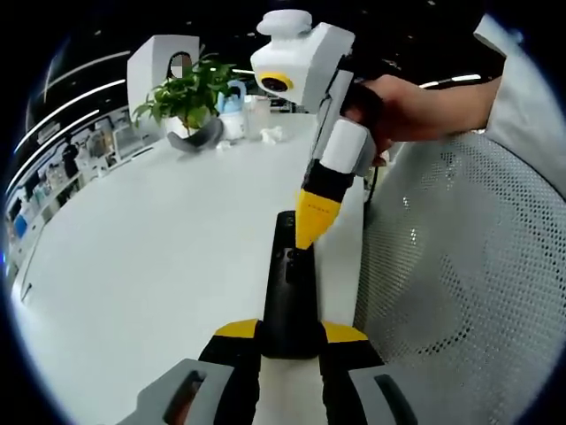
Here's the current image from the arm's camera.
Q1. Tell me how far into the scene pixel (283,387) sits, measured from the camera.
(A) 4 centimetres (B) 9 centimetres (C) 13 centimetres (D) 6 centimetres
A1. B

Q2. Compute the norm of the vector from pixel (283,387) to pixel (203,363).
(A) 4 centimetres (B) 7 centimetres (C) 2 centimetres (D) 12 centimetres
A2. B

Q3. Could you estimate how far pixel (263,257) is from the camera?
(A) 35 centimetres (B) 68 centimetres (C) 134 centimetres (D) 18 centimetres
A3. D

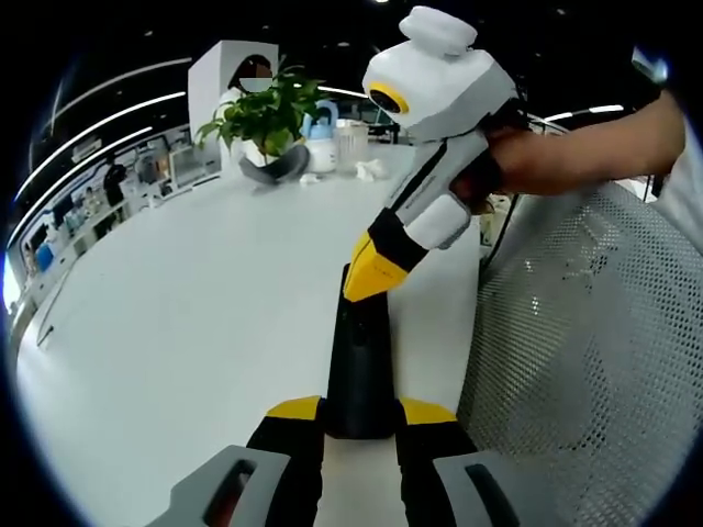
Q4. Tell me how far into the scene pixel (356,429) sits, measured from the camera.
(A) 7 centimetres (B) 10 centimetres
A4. B

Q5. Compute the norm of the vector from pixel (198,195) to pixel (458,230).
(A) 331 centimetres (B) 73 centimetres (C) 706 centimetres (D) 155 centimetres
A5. B

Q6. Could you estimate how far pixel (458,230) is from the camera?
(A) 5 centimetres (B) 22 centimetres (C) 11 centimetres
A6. C

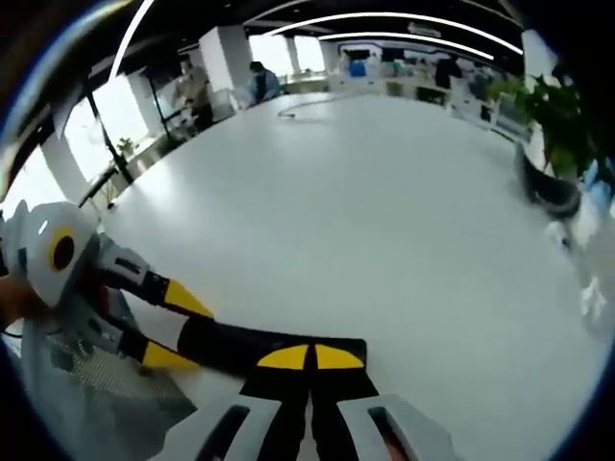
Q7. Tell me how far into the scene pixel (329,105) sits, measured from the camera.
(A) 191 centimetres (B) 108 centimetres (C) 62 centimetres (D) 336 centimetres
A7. C

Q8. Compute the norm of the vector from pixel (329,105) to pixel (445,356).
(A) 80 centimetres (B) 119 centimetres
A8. A

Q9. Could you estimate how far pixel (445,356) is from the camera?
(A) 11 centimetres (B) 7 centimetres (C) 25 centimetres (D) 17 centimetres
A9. A

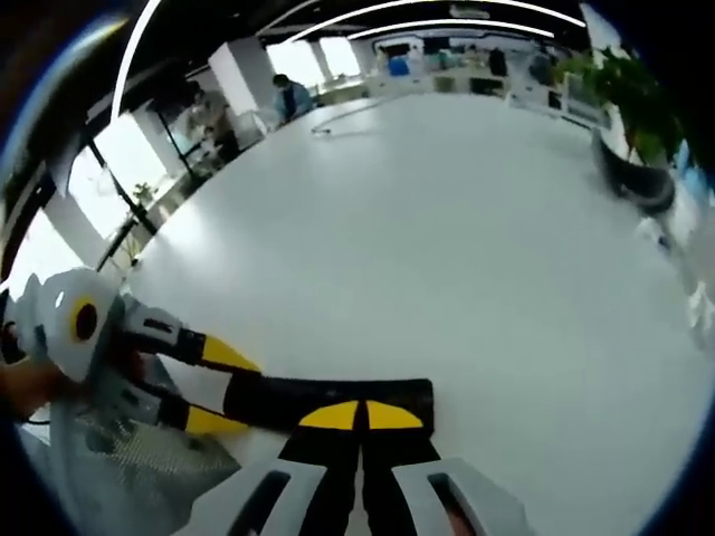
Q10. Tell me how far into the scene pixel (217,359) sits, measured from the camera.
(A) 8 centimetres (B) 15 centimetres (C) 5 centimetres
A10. B

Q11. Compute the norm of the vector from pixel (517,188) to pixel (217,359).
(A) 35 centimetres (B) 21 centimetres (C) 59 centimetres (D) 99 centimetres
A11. A

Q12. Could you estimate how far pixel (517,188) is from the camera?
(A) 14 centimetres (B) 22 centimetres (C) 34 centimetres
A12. B

